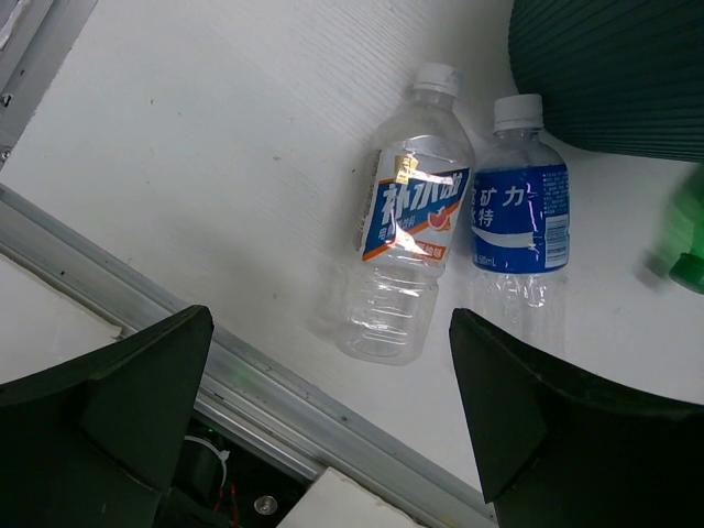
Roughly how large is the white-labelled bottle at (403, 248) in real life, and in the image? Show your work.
Real size ≈ 19.4 cm
Edge pixels: (381, 361), (440, 64)
Apparent size = √((440 - 381)² + (361 - 64)²) = 303 px
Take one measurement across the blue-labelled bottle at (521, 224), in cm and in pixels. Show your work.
Real size ≈ 6.1 cm
Edge pixels: (471, 224), (568, 224)
Apparent size = 568 - 471 = 97 px
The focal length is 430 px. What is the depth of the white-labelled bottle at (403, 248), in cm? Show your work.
Distance from the camera = focal length × real size / apparent size = 430 × 19.4 / 303 = 27.5 cm
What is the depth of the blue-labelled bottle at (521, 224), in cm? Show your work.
Distance from the camera = focal length × real size / apparent size = 430 × 6.1 / 97 = 27.0 cm
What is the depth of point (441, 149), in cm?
26.0
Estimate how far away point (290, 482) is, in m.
0.377
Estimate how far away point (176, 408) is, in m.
0.122
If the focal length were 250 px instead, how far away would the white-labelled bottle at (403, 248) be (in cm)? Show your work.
Distance from the camera = focal length × real size / apparent size = 250 × 19.4 / 303 = 16.0 cm
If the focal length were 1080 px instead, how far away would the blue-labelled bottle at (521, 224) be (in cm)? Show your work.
Distance from the camera = focal length × real size / apparent size = 1080 × 6.1 / 97 = 67.9 cm
